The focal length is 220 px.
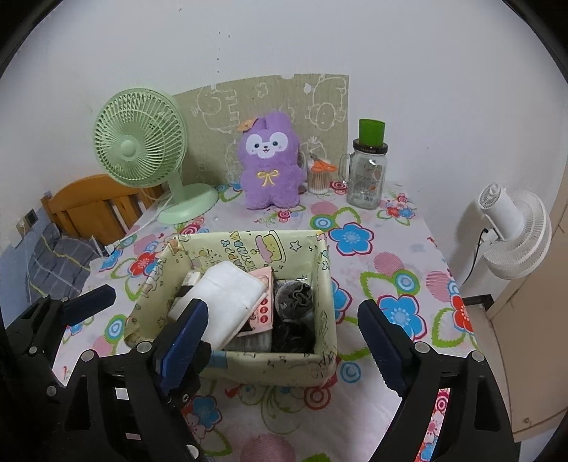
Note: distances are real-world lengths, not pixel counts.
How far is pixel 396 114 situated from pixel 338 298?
0.46 meters

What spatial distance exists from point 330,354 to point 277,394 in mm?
111

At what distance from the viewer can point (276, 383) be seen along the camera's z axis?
182 mm

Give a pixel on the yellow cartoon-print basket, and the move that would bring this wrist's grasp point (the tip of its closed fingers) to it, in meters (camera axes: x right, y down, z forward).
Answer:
[249,238], offset (-0.041, -0.042, 0.131)

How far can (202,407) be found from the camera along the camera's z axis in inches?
7.32

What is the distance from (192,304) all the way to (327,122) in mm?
502

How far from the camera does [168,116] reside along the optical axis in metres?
0.30

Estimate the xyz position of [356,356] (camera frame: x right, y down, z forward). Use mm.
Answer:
(88, 135, 224)

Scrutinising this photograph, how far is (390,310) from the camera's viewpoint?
265mm

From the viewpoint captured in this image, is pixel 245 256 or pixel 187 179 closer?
pixel 245 256

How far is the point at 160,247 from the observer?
1.338 ft

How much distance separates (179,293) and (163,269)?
0.04 metres

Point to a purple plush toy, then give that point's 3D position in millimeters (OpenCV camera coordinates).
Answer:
(270, 167), at (-25, -154, 428)

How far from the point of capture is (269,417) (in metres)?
0.18

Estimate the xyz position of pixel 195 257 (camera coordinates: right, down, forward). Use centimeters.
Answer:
(-11.9, 1.9, 28.2)

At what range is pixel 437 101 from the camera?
1.177 feet

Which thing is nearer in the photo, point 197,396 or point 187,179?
point 197,396

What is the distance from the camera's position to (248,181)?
0.45 meters

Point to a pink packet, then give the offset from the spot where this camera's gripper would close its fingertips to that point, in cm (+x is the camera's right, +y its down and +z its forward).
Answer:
(265, 309), offset (-1.9, 3.1, 8.5)

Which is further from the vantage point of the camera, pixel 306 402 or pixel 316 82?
pixel 316 82
